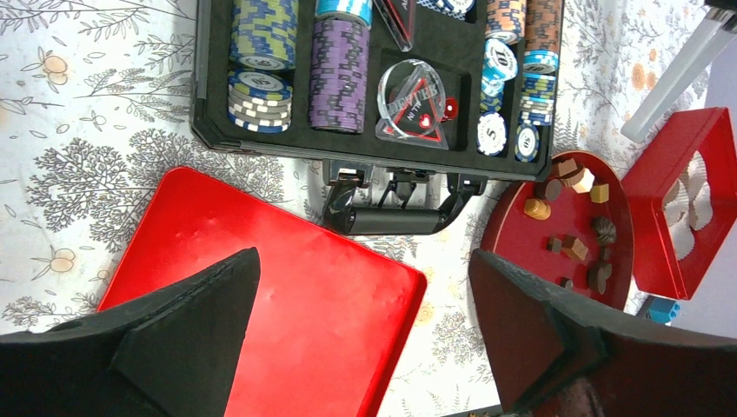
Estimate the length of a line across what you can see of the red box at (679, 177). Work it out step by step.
Physical size ≈ 28.3 cm
Edges: (672, 115), (694, 292)
Size in the image = √((694 − 672)² + (292 − 115)²) = 178 px
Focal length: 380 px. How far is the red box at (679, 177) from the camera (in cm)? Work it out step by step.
Depth = focal length × physical size ÷ size in the image = 380 × 28.3 ÷ 178 = 60.4 cm
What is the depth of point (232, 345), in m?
0.12
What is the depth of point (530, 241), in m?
0.45
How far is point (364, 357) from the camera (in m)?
0.35
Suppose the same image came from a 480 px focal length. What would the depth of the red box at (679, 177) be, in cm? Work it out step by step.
Depth = focal length × physical size ÷ size in the image = 480 × 28.3 ÷ 178 = 76.3 cm
